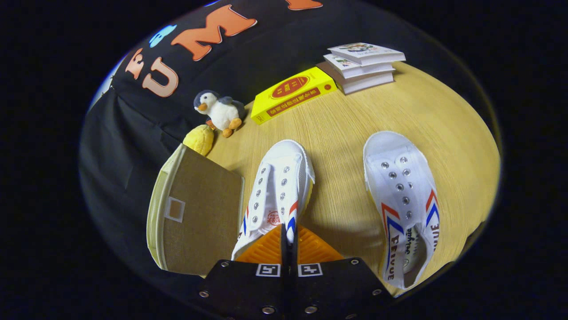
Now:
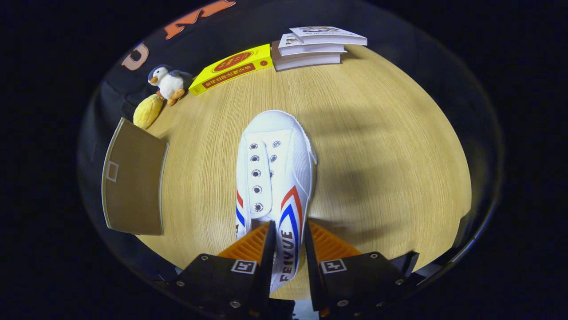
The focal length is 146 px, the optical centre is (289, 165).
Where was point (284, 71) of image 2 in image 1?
[353, 94]
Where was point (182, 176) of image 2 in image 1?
hidden
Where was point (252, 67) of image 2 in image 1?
[317, 92]
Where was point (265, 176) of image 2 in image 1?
moved
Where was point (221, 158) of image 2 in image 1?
[331, 184]
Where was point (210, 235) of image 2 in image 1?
hidden
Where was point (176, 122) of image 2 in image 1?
[246, 154]
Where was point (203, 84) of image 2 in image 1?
[267, 112]
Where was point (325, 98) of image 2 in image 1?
[405, 116]
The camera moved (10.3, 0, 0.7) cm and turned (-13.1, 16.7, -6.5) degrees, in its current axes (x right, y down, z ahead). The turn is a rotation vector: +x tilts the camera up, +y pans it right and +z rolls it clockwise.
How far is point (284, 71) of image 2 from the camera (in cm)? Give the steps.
Same point in image 1: (353, 94)
Lens distortion: too large to triangulate
Depth ≈ 25.6 cm
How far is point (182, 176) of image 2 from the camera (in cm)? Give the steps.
Same point in image 1: hidden, so can't triangulate
Depth ≈ 21.7 cm
